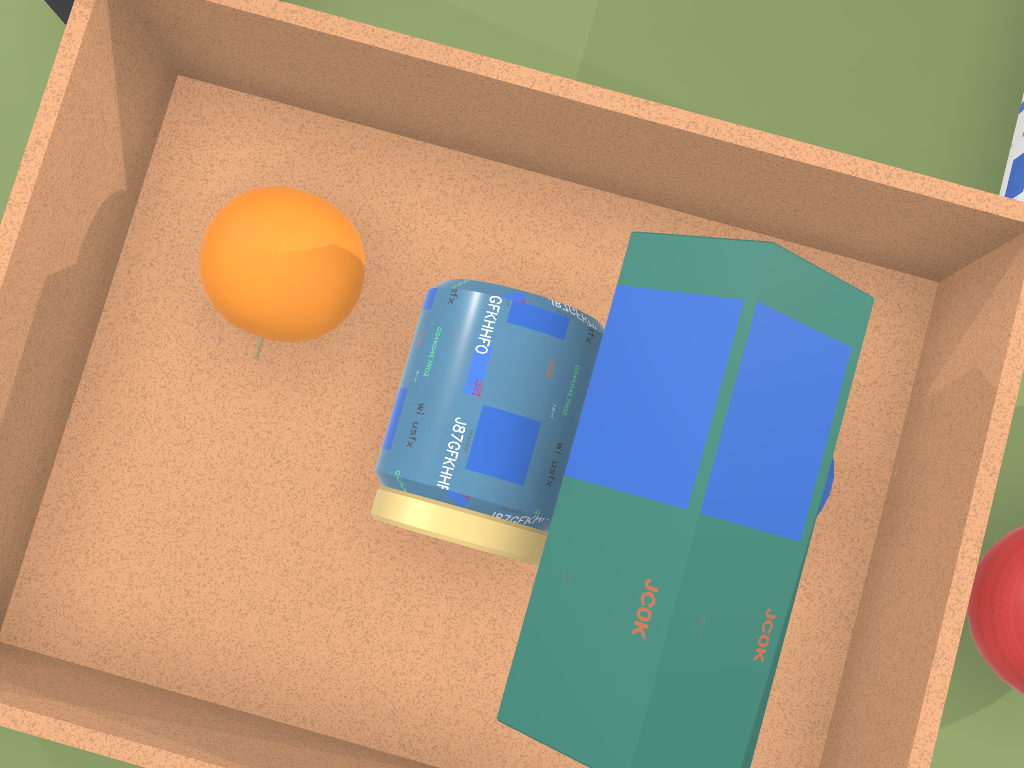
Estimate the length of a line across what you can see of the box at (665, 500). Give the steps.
Real size ≈ 10.1 cm
Opposite edges: (564, 473), (810, 539)
Size in the image = √((810 - 564)² + (539 - 473)²) = 255 px
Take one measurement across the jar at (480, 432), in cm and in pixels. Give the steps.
Real size ≈ 10.8 cm
Opposite edges: (450, 541), (520, 290)
Size in the image = √((520 - 450)² + (541 - 290)²) = 261 px
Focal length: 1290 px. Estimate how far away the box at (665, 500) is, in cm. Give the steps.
Depth = focal length × real size / size in the image = 1290 × 10.1 / 255 = 51.1 cm
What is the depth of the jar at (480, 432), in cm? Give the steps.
Depth = focal length × real size / size in the image = 1290 × 10.8 / 261 = 53.4 cm
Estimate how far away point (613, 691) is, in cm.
47.5
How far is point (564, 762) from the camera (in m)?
0.600
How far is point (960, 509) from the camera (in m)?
0.506
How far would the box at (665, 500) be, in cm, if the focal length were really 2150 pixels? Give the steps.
Depth = focal length × real size / size in the image = 2150 × 10.1 / 255 = 85.2 cm
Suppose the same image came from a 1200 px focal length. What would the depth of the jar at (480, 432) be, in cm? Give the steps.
Depth = focal length × real size / size in the image = 1200 × 10.8 / 261 = 49.7 cm
